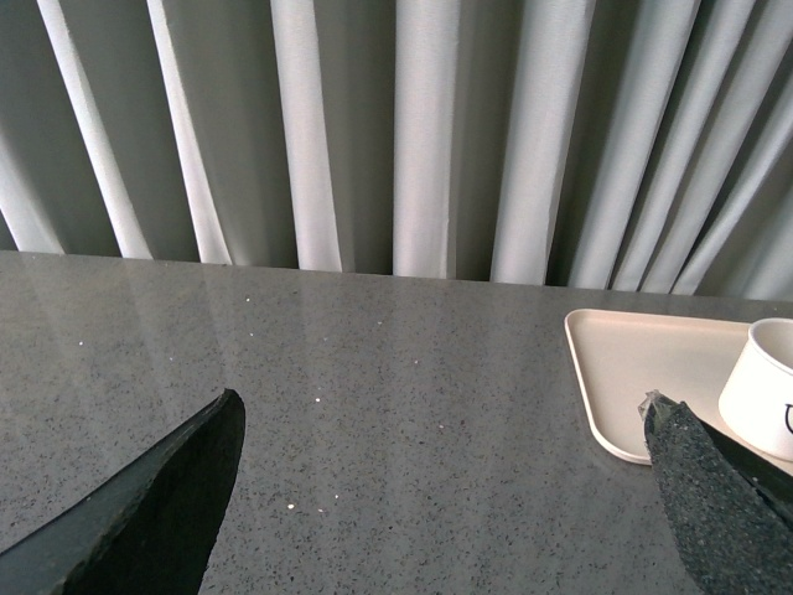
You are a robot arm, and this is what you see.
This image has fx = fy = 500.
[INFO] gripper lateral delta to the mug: 27.2 cm to the right
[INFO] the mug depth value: 38.0 cm
